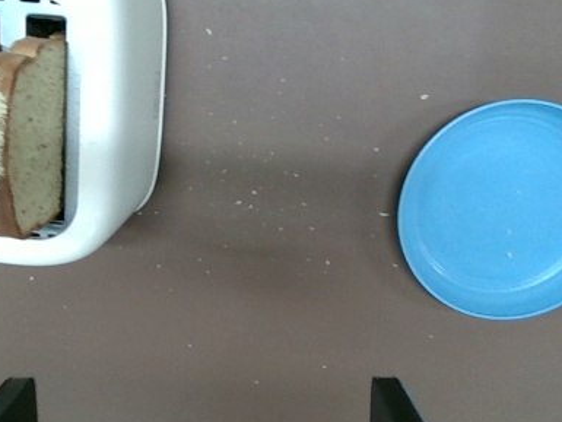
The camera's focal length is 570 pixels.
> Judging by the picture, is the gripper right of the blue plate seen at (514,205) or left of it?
left
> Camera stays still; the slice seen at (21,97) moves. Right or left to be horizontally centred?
right
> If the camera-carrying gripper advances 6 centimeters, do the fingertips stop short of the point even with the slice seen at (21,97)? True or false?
true
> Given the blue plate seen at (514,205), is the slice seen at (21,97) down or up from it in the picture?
up
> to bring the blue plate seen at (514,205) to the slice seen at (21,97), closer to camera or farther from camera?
closer
